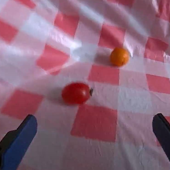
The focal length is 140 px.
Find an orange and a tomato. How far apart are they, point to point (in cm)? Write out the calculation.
Orange: pixel (119, 56), depth ≈ 27.7 cm
Tomato: pixel (75, 93), depth ≈ 18.9 cm
Offset across the image ≈ 9.7 cm
Depth offset = 27.7 - 18.9 = 8.8 cm
Total distance = sqrt(offset across the image^2 + depth offset^2) = sqrt(9.7^2 + 8.8^2) = 13.1 cm
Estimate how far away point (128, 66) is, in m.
0.298
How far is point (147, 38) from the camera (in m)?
0.307
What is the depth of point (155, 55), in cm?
32.3
